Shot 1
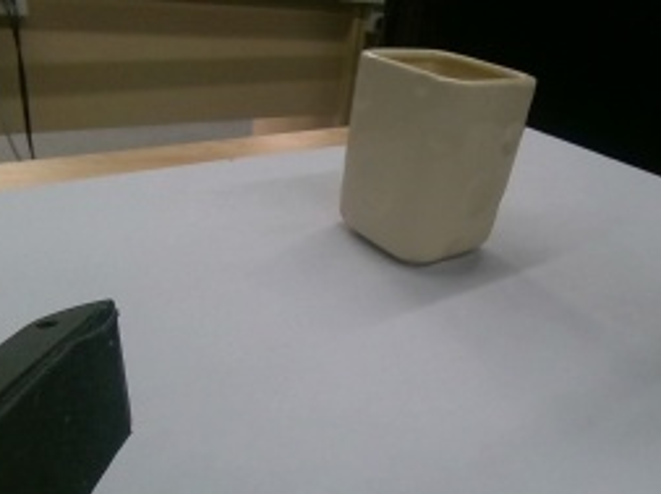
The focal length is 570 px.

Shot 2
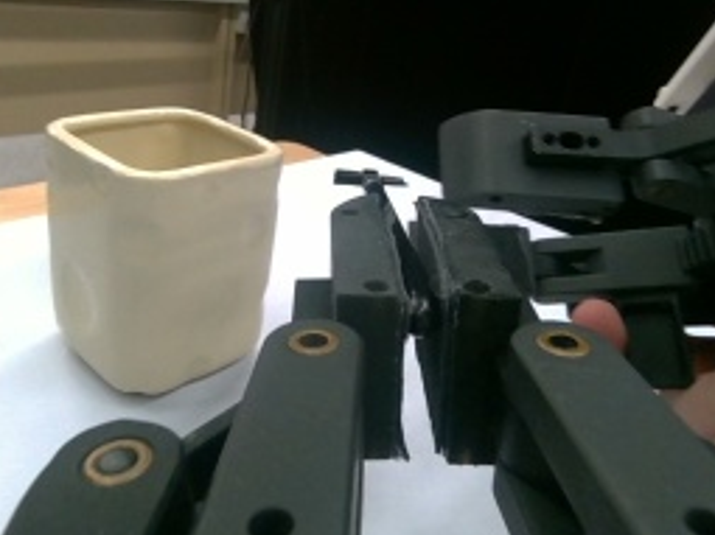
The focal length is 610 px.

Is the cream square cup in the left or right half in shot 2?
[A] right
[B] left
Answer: B
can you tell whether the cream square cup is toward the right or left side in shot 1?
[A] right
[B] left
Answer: A
